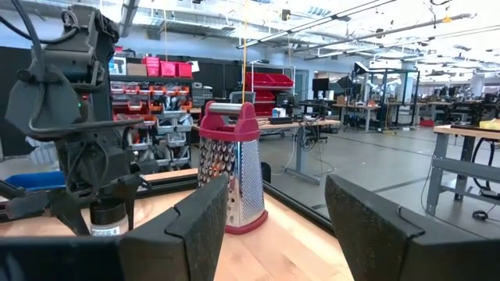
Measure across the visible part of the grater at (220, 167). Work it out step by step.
True size ≈ 13.0 cm
Opposite edges: (198, 170), (260, 164)
Size in the image = √((260 - 198)² + (170 - 164)²) = 62 px
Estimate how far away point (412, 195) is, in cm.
279.5
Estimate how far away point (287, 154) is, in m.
4.441
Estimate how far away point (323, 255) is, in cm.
42.1
